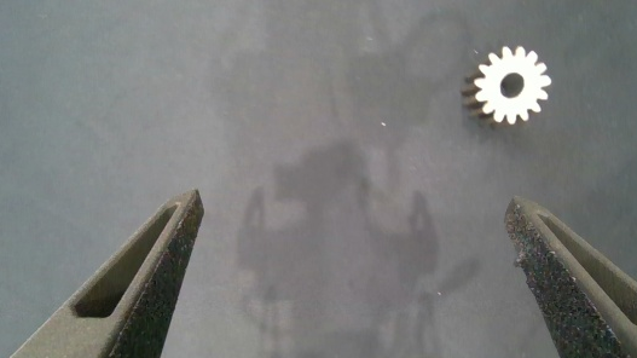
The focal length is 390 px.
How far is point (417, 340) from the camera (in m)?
0.277
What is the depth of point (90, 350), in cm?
6.9
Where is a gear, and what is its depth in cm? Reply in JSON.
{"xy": [503, 92], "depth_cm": 23.9}
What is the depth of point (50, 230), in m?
0.267
